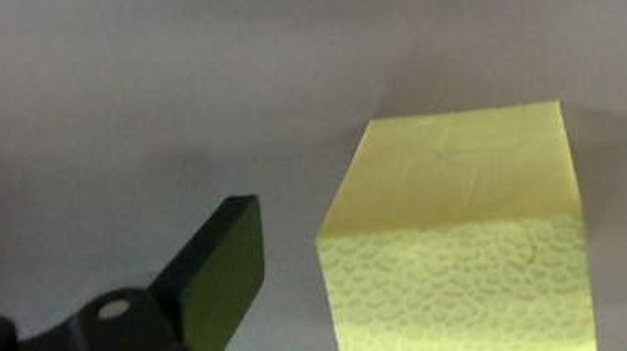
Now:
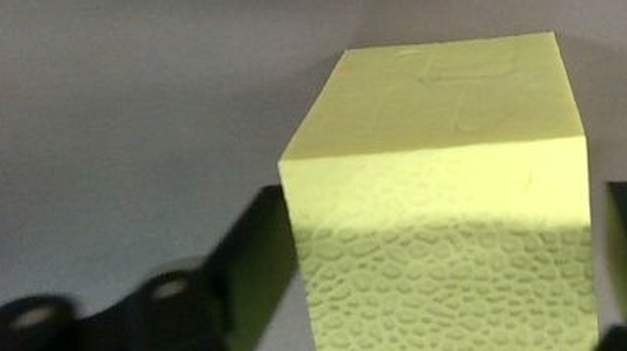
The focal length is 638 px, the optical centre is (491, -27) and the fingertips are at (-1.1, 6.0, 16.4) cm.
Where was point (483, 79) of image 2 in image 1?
[494, 152]
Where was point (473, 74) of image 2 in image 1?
[485, 147]
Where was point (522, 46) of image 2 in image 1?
[530, 118]
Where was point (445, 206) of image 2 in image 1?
[461, 275]
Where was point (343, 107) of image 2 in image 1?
[370, 182]
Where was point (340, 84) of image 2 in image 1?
[366, 157]
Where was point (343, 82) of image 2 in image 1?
[369, 156]
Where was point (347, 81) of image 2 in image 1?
[372, 154]
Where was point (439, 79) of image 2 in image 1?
[454, 152]
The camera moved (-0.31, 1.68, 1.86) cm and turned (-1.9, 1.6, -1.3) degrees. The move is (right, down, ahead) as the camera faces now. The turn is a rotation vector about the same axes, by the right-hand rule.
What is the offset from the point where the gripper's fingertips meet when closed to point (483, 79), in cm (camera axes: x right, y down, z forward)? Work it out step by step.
In image 1: (494, 152)
Lens distortion: small
Corrected for the turn = (494, 152) rotated by (1.9, -1.6, 1.3) degrees = (472, 129)
Parallax in y = 129 - 79 = 50 px
Pixels from centre = 129 - (-27) = 156 px
Depth = (focal length · move down - pixels from centre · move ahead) / parallax = (638 · 1.68 - 156 · 1.86) / 50 = (1071.84 - 290.16) / 50 = 781.68 / 50 = 15.6 cm
Right of the camera = (x - centre x) · depth / focal length = (483 - 491) · 15.6 / 638 = -0.2 cm
Down from the camera = (y - centre y) · depth / focal length = (79 - (-27)) · 15.6 / 638 = 2.6 cm
Offset = (right, down, depth) - fingertips = (-0.2, 2.6, 15.6) - (-1.1, 6.0, 16.4) = (0.9, -3.4, -0.8) cm
If I closed now, would that point be between the fingertips? no
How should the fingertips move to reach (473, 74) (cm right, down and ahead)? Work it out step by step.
In image 1: (485, 147)
Lens distortion: small
Corrected for the turn = (485, 147) rotated by (1.9, -1.6, 1.3) degrees = (464, 124)
Parallax in y = 124 - 74 = 50 px
Pixels from centre = 124 - (-27) = 151 px
Depth = (focal length · move down - pixels from centre · move ahead) / parallax = (638 · 1.68 - 151 · 1.86) / 50 = (1071.84 - 280.86) / 50 = 790.98 / 50 = 15.8 cm
Right of the camera = (x - centre x) · depth / focal length = (473 - 491) · 15.8 / 638 = -0.4 cm
Down from the camera = (y - centre y) · depth / focal length = (74 - (-27)) · 15.8 / 638 = 2.5 cm
Offset = (right, down, depth) - fingertips = (-0.4, 2.5, 15.8) - (-1.1, 6.0, 16.4) = (0.7, -3.5, -0.6) cm
If I closed now, would that point be between the fingertips? no
